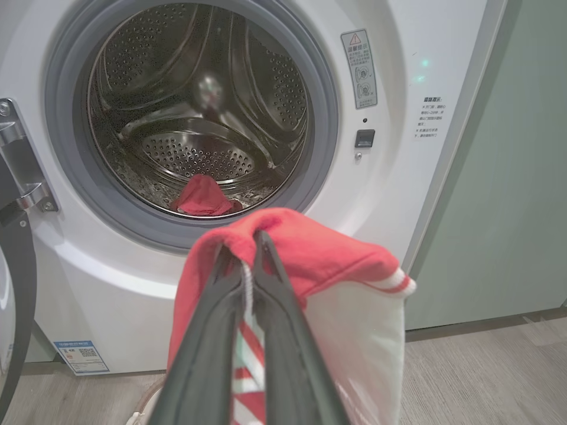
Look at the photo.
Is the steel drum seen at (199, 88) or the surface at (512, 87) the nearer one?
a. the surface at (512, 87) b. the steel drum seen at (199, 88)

a

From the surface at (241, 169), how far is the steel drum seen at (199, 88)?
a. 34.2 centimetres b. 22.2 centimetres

b

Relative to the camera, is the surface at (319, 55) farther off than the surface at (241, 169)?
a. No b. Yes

a

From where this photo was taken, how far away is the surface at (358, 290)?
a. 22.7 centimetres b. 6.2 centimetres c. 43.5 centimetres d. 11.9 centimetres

d

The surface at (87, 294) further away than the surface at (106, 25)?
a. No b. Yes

b

